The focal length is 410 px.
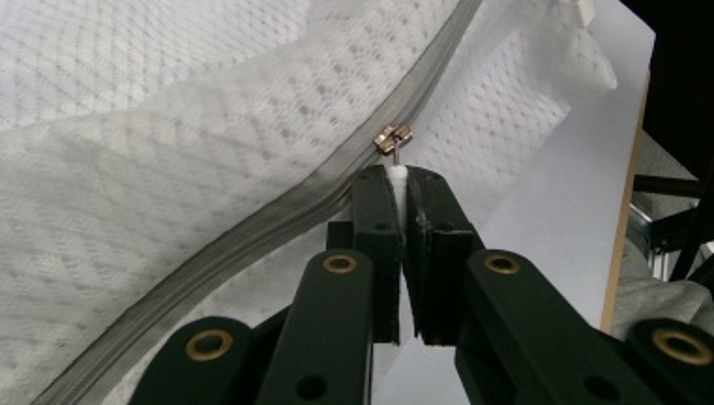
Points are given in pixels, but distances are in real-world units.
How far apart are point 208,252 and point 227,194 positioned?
0.072ft

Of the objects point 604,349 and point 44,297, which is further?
point 44,297

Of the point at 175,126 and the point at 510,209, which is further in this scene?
the point at 510,209

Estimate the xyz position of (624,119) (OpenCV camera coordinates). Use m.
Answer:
(0.188, -0.059, 0.284)

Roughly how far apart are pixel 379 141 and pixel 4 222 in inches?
3.92

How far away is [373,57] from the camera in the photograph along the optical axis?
4.92 inches

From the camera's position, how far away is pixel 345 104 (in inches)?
4.54

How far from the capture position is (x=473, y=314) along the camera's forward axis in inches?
2.92

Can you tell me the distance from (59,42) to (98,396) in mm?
131

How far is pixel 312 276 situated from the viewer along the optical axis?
69mm

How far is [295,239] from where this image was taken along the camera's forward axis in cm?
13.4

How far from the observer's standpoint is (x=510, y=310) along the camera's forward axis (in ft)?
0.203

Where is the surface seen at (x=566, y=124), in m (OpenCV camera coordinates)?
(0.132, -0.049, 0.255)

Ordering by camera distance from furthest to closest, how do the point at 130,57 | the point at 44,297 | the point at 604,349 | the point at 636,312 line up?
the point at 636,312, the point at 130,57, the point at 44,297, the point at 604,349

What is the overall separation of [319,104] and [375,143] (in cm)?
2.6

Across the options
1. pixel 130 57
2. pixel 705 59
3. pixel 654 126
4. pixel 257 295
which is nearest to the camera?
pixel 257 295

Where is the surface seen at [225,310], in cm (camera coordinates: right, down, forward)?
(-4.0, 3.3, 12.3)

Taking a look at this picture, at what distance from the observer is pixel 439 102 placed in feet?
0.556

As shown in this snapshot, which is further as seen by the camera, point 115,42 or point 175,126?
point 115,42

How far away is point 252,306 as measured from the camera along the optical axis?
0.128 metres

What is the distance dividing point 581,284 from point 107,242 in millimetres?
212

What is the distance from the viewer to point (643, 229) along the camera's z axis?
1.277 meters

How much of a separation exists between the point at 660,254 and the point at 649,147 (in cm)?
37.3
